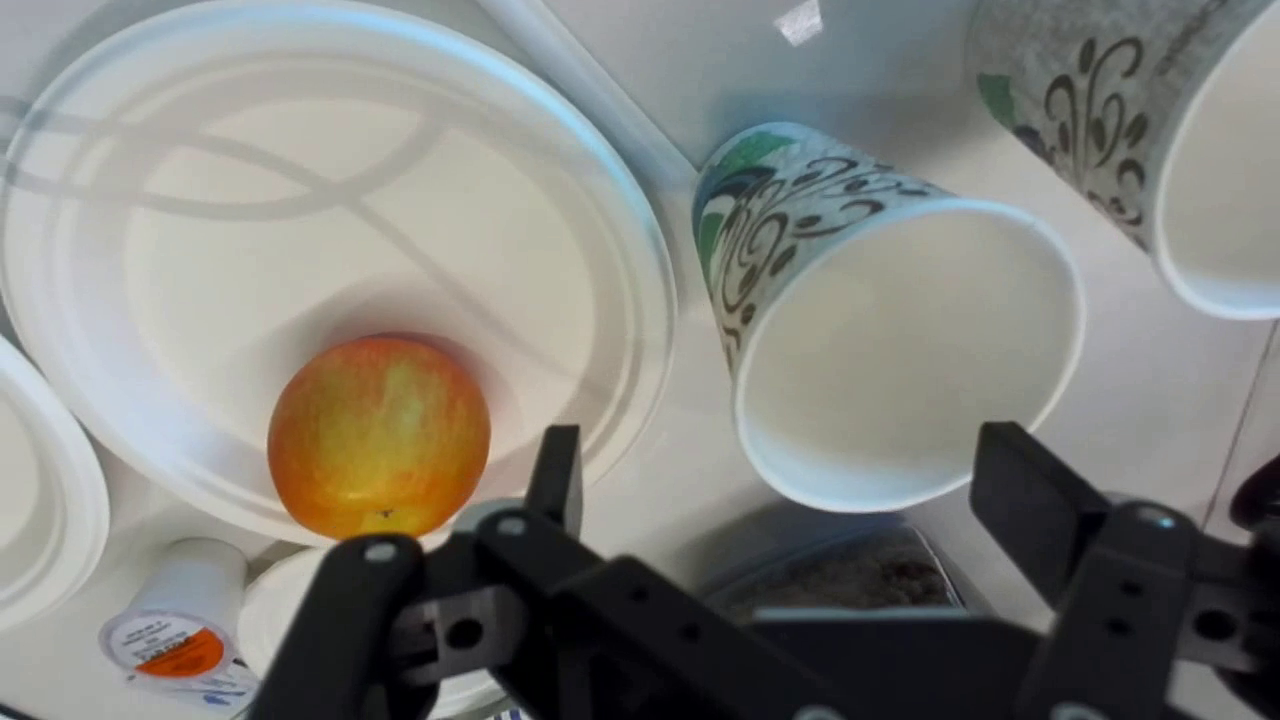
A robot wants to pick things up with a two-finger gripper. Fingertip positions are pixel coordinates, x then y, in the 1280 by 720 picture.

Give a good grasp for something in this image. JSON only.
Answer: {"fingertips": [[681, 287], [1037, 190]]}

